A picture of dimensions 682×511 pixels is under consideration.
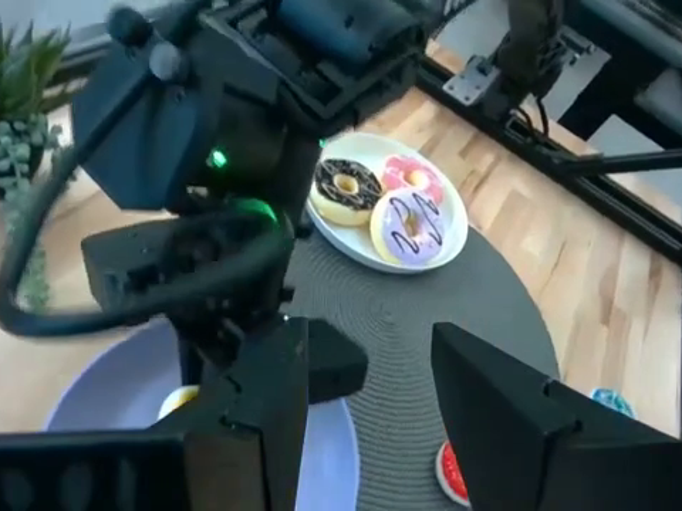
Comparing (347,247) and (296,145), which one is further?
(347,247)

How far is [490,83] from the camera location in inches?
26.36

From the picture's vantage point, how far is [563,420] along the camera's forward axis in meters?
0.06

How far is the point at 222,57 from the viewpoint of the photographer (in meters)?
0.17

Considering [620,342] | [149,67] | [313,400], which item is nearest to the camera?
[149,67]

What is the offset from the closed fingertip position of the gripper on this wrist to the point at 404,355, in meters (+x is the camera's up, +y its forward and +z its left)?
(-0.070, 0.306, -0.048)

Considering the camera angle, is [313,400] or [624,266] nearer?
[313,400]

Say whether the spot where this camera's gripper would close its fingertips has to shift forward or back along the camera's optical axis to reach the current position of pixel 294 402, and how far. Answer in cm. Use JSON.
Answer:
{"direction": "back", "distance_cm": 3.1}

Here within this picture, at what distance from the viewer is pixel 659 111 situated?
0.85 m

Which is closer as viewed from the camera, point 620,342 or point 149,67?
point 149,67

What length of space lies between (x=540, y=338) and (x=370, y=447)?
231 mm

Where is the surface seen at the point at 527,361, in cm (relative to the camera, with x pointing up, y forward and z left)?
(-10.5, 45.8, -18.6)

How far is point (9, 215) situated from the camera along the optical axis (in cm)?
35.9

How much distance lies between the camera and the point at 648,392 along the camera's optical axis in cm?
49.6

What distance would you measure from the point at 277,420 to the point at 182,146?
0.450 ft

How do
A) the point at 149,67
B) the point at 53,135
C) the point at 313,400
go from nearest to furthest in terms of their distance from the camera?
1. the point at 149,67
2. the point at 313,400
3. the point at 53,135

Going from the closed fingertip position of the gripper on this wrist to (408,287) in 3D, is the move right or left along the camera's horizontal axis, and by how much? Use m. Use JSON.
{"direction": "right", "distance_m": 0.058}

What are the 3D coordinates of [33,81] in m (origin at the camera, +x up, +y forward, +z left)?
(0.131, 0.342, 0.232)

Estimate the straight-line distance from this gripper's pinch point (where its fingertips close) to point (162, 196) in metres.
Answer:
0.11

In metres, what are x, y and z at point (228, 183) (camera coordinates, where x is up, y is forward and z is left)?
(0.031, 0.197, 0.048)

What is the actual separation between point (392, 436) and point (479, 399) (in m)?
0.32

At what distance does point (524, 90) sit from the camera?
65.6cm

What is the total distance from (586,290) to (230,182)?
50.9 centimetres

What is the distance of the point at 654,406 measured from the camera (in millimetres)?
488

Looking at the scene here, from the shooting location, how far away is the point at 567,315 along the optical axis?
0.52m

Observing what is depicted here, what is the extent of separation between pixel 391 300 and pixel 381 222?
0.08 m

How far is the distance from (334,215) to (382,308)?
103 mm
